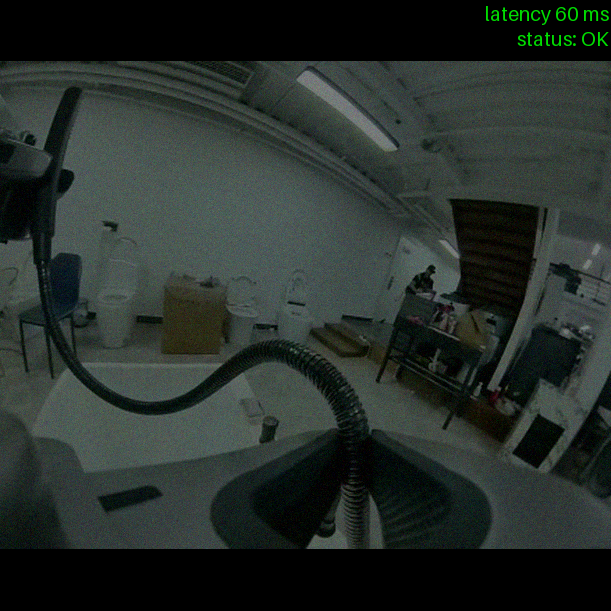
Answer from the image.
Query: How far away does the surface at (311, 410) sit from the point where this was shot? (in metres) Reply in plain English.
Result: The distance between the lens and the surface at (311, 410) is 1.59 meters.
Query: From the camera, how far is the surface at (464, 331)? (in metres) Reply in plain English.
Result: The camera's distance to the surface at (464, 331) comes out to 1.81 meters.
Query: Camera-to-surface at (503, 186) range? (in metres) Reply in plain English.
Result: The photo places the surface at (503, 186) at a depth of 1.67 meters.
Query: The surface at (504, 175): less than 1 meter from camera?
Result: nope
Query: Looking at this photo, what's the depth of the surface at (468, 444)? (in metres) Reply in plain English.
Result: From the lens, the surface at (468, 444) is about 1.25 meters away.
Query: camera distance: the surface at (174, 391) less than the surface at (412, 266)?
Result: yep
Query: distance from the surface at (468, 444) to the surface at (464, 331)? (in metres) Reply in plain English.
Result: Going straight from the surface at (468, 444) to the surface at (464, 331) covers 1.17 meters.
